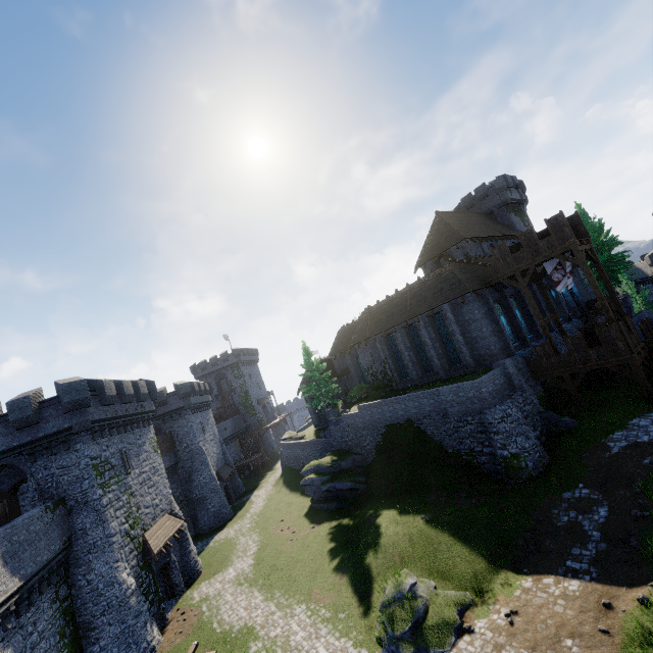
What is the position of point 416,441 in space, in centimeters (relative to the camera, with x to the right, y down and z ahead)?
(727, 924, 2628)

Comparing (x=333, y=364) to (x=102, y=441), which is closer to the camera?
(x=102, y=441)

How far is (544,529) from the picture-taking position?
15.9 meters

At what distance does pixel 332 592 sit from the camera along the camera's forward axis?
1889cm

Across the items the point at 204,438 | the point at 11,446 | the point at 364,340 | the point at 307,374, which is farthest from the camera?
the point at 204,438

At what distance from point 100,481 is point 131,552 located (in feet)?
17.0

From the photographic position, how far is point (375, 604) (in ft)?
54.8

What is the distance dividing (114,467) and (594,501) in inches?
1118

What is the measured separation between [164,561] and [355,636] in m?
17.2

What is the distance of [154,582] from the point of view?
22.5m

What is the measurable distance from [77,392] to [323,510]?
22801mm

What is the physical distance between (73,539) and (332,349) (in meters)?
32.4

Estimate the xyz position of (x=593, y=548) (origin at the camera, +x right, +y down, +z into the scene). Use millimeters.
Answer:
(11287, 9388, 13812)

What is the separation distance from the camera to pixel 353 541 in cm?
2308

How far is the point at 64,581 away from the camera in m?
18.4

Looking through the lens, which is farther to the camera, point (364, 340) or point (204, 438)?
point (204, 438)

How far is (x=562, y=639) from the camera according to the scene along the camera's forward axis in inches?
451

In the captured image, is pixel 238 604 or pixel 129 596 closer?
pixel 129 596

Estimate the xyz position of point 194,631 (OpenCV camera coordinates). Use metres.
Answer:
(-8.13, 18.73, 20.08)

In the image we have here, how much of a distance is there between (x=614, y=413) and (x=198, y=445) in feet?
131

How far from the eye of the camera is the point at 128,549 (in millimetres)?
21156

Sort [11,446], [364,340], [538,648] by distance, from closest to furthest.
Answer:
1. [538,648]
2. [11,446]
3. [364,340]

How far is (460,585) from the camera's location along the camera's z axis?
15812mm
